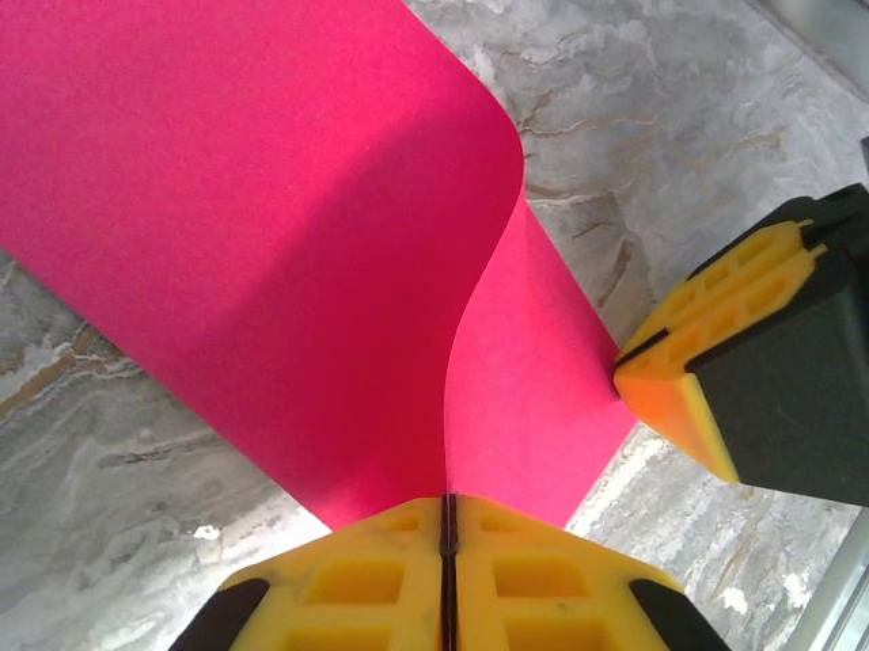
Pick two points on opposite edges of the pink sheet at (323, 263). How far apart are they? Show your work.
Real size: about 12.3 cm
Endpoints: (22, 263), (562, 263)
Size in the image = 562 - 22 = 540 px
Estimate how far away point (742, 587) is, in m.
0.212
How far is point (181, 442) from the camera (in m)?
0.104
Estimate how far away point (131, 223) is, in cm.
9.7
